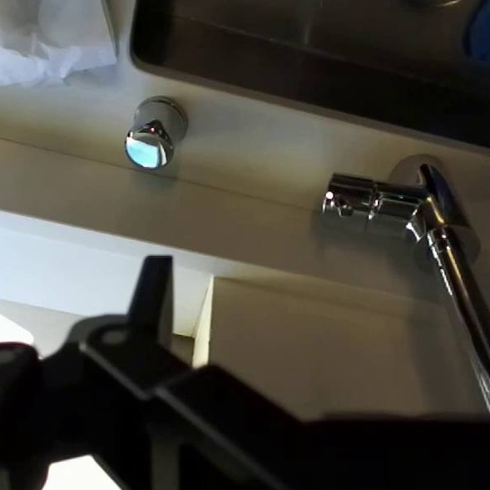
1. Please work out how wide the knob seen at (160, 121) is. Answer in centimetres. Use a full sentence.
A grasp on the knob seen at (160, 121) requires a jaw opening of about 4.0 cm.
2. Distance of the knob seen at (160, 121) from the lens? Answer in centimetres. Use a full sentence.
The distance between the lens and the knob seen at (160, 121) is 50.4 cm.
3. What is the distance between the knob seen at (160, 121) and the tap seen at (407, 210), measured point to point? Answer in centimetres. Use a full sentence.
Between the knob seen at (160, 121) and the tap seen at (407, 210), the distance is 21.5 cm.
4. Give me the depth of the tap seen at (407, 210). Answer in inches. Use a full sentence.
From where the picture was taken, the tap seen at (407, 210) is about 19.5 in away.
